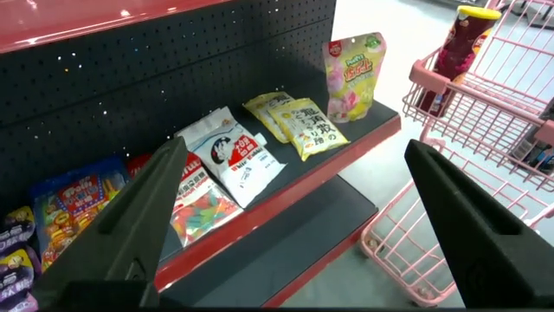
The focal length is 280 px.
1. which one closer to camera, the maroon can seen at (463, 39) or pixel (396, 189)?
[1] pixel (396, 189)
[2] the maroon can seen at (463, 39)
2
